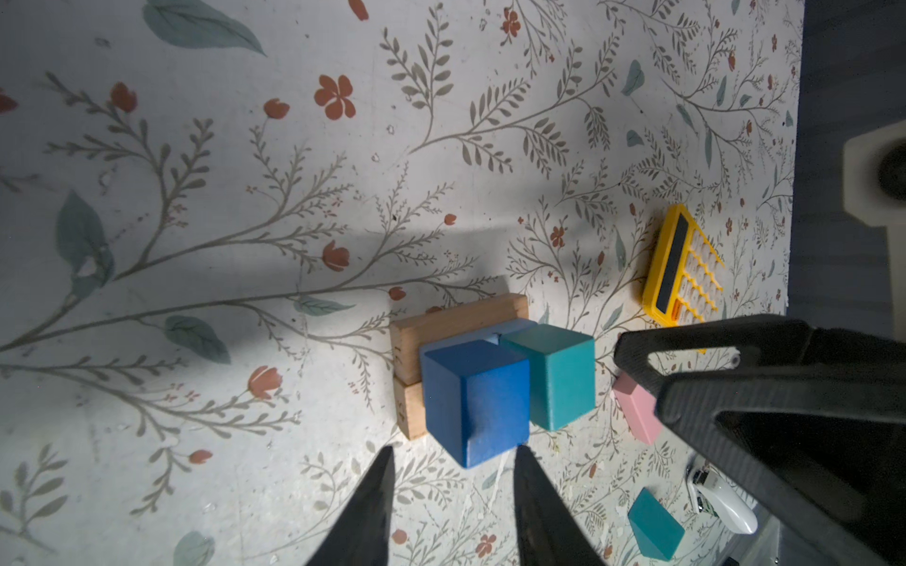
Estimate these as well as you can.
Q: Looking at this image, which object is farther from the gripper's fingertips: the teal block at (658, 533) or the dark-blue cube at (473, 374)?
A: The teal block
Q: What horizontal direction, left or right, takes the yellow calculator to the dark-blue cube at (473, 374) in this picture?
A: Left
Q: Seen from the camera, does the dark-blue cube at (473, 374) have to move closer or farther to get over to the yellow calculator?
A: Farther
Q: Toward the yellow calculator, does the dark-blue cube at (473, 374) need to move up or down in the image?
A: Up
